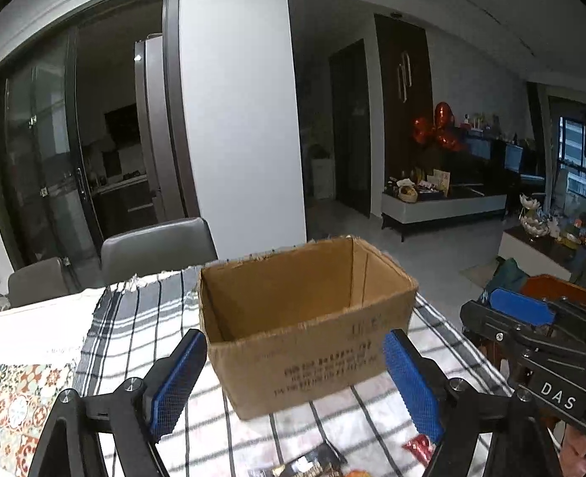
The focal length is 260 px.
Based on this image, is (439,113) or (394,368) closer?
(394,368)

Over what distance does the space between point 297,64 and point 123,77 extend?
7.985 feet

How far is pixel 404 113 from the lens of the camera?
2.190m

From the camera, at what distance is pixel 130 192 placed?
280.4 cm

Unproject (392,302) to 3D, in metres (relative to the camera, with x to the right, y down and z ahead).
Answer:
(0.103, 0.064, 0.247)

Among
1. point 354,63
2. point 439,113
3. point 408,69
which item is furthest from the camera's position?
point 354,63

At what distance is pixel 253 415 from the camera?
261 mm

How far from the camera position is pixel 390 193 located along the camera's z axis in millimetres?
2369

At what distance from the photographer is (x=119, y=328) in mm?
432

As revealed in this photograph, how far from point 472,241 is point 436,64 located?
6.603 ft

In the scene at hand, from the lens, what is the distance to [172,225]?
27.06 inches

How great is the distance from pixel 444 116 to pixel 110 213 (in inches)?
163.92

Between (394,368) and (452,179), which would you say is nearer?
(394,368)

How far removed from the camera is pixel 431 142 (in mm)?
2317

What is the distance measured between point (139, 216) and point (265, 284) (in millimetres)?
3261

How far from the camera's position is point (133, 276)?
1.988ft

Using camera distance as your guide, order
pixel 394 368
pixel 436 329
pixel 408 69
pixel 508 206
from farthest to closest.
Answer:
pixel 508 206 > pixel 408 69 > pixel 436 329 > pixel 394 368

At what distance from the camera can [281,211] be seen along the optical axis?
4.899 feet

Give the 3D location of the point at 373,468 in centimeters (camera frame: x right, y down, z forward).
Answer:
(9.0, 25.0, 18.8)

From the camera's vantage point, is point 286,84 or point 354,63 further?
point 354,63

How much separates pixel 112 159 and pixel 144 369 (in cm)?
368.2

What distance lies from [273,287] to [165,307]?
0.291m

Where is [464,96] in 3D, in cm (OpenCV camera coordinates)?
(205.3, -179.3, 227.0)
